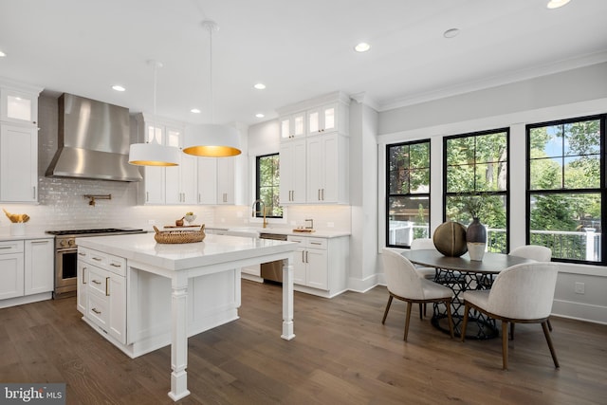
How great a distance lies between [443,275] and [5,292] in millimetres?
5427

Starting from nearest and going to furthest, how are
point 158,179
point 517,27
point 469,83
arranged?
point 517,27 → point 469,83 → point 158,179

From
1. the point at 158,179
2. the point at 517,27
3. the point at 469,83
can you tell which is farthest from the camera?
the point at 158,179

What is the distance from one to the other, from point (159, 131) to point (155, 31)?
2.96m

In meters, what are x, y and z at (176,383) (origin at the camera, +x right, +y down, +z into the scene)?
(-0.85, 1.21, 2.04)

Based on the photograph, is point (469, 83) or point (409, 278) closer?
point (409, 278)

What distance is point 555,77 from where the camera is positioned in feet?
11.9

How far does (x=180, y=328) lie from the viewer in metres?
2.10

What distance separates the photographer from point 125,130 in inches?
200

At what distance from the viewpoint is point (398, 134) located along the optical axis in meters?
4.81

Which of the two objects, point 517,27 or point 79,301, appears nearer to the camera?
point 517,27

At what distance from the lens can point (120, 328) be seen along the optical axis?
2605 mm

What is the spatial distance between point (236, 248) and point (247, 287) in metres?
2.58

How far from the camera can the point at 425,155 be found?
469 centimetres

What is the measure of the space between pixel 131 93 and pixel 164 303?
329 cm

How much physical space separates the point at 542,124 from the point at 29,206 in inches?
278

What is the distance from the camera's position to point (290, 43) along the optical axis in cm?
314

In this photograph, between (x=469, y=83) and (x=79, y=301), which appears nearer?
(x=79, y=301)

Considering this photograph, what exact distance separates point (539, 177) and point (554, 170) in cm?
17

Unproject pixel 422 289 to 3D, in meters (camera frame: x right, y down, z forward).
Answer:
(1.14, 0.83, 2.91)

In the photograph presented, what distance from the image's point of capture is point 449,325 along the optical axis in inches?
120

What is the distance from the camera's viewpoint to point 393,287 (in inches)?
122

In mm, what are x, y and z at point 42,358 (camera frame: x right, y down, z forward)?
(-2174, 1302, 2539)
